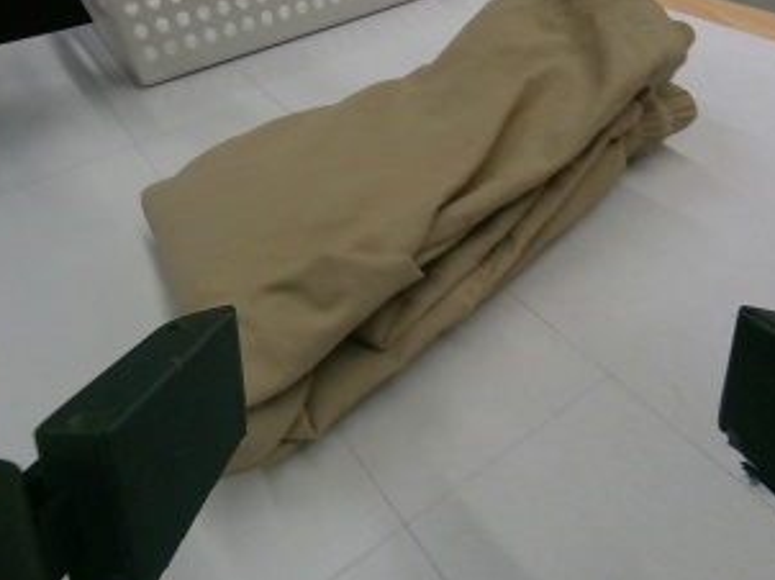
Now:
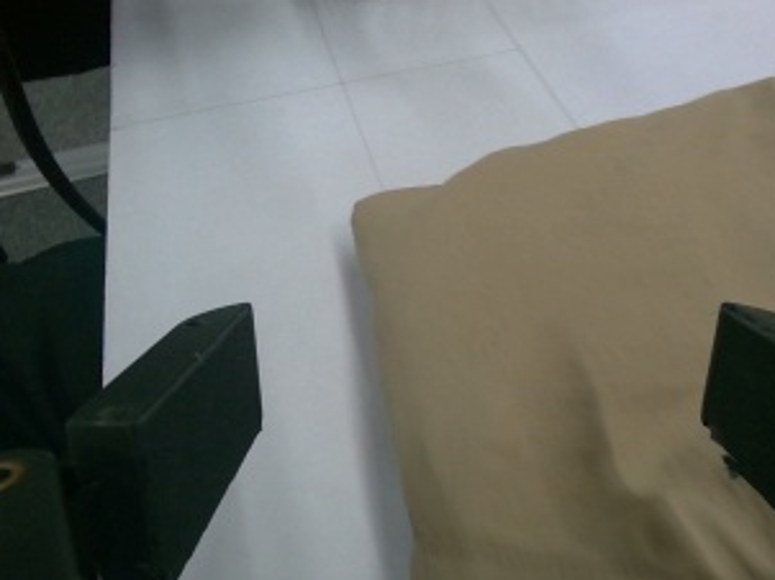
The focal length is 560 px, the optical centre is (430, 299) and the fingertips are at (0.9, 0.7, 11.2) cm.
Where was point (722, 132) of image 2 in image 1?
[391, 98]
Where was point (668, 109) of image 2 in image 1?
[352, 95]
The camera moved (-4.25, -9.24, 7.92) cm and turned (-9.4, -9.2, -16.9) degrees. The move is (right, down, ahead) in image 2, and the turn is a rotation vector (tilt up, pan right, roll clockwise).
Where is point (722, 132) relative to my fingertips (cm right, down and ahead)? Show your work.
Match in image 1: (391, 98)
Lens distortion: small
With the camera's turn undone = (391, 98) rotated by (9.4, 9.2, 16.9) degrees = (561, -4)
Shift in x = 561 − 722 = -161 px
Pixels from centre = 561 − 430 = 131 px
Depth = (focal length × move right − pixels from centre × move ahead) / shift = (560 × (-4.25) − 131 × 7.92) / (-161) = (-2380 − 1037.52) / (-161) = -3417.52 / (-161) = 21.2 cm
Right of the camera ≈ 11.2 cm
Down from the camera ≈ -6.4 cm
From the fingertips = (right, down, depth) − fingertips = (11.2, -6.4, 21.2) − (0.9, 0.7, 11.2) = (10.3, -7.1, 10.0) cm
Between the fingers? no
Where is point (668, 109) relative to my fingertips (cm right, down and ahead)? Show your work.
Match in image 1: (352, 95)
Lens distortion: small
With the camera's turn undone = (352, 95) rotated by (9.4, 9.2, 16.9) degrees = (520, -17)
Shift in x = 520 − 668 = -148 px
Pixels from centre = 520 − 430 = 90 px
Depth = (focal length × move right − pixels from centre × move ahead) / shift = (560 × (-4.25) − 90 × 7.92) / (-148) = (-2380 − 712.8) / (-148) = -3092.8 / (-148) = 20.9 cm
Right of the camera ≈ 9.0 cm
Down from the camera ≈ -7.2 cm
From the fingertips = (right, down, depth) − fingertips = (9.0, -7.2, 20.9) − (0.9, 0.7, 11.2) = (8.1, -7.9, 9.7) cm
Between the fingers? no
